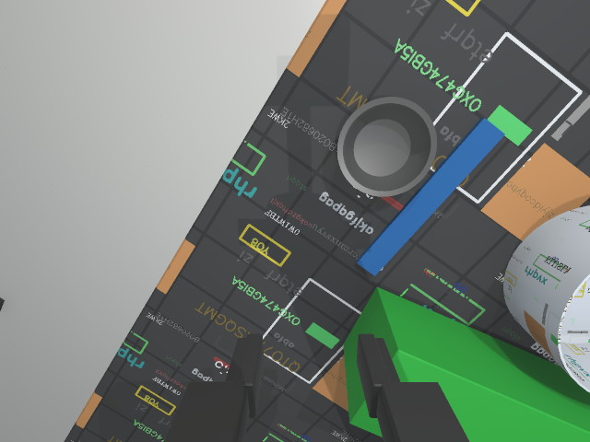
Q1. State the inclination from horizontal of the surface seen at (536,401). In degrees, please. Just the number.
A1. 90

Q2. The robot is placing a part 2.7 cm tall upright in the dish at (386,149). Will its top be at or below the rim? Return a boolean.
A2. False

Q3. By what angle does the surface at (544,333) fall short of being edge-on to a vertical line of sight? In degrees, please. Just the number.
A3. 2

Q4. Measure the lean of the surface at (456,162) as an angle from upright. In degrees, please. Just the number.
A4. 90

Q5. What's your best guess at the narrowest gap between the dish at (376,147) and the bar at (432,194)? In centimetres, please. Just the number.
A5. 1.3

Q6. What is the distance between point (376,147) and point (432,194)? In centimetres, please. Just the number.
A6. 5.2

